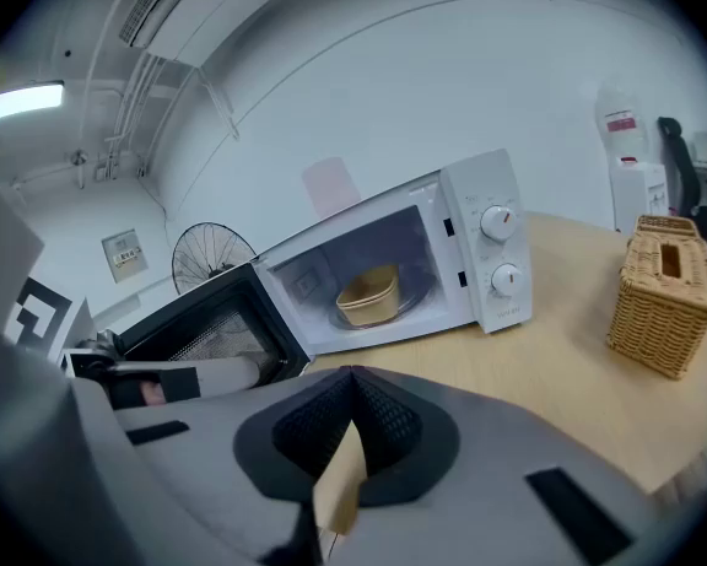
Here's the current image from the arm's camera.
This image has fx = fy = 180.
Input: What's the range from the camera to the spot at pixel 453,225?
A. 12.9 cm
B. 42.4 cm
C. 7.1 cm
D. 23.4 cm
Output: D.
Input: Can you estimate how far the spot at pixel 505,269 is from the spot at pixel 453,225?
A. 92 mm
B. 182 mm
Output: A.
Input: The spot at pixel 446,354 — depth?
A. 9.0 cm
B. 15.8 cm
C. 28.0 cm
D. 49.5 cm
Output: C.
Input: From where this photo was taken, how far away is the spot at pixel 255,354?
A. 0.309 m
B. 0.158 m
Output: A.
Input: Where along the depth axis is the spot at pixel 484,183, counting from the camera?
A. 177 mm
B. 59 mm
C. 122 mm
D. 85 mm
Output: A.
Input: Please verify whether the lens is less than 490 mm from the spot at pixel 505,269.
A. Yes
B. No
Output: A.
